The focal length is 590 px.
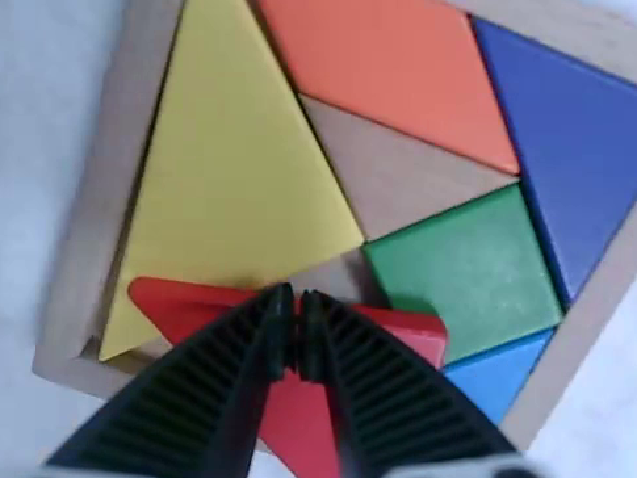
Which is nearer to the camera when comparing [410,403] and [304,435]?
[410,403]

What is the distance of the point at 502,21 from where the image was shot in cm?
11.4

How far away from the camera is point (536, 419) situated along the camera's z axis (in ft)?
0.485

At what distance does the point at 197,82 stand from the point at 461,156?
0.057 meters

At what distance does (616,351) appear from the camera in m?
0.146

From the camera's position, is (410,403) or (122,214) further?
(122,214)

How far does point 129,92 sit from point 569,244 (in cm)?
10.0

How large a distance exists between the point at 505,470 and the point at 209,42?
9.2cm

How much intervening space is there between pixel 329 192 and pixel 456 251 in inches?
1.23

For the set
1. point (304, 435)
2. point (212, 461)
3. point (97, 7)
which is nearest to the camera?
point (212, 461)

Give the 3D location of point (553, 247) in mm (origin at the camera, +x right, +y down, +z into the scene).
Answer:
(52, 2, 131)

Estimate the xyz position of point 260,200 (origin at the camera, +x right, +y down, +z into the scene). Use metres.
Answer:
(-0.013, -0.008, 0.129)

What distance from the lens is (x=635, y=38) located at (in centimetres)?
11.5

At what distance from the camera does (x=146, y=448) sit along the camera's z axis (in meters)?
0.086

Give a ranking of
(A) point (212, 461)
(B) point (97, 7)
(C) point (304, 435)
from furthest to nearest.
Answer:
(C) point (304, 435)
(B) point (97, 7)
(A) point (212, 461)

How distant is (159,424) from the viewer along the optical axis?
0.298ft

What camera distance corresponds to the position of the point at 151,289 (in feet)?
0.446

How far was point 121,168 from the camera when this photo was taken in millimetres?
129

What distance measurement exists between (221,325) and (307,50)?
5.6cm

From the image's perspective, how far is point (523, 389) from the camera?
14.4cm

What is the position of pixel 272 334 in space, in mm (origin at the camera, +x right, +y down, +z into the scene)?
(-9, 19, 117)

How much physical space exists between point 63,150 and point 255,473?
0.097 m

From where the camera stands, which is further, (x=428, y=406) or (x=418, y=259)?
(x=418, y=259)
